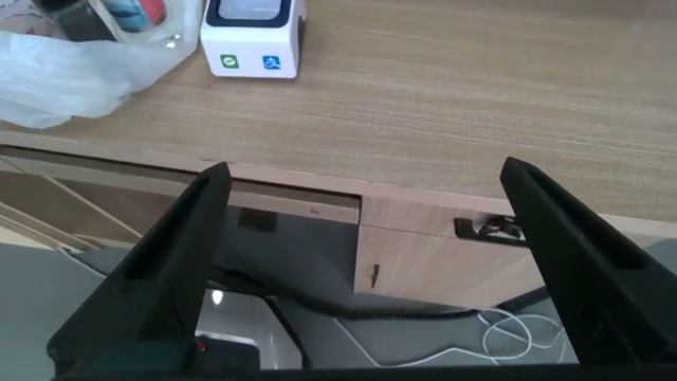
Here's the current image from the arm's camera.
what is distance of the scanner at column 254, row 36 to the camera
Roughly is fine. Roughly 35 cm
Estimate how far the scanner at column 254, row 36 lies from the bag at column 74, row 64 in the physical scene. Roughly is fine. Roughly 17 cm
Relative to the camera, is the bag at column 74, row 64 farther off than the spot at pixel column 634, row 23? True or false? False
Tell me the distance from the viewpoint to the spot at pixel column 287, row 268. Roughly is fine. Roughly 98 cm
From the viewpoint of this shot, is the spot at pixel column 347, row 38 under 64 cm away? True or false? True
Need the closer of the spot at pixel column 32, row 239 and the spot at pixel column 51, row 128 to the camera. The spot at pixel column 51, row 128
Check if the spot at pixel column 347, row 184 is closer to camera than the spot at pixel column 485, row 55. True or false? True
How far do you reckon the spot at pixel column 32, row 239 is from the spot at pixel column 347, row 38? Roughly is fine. Roughly 104 cm
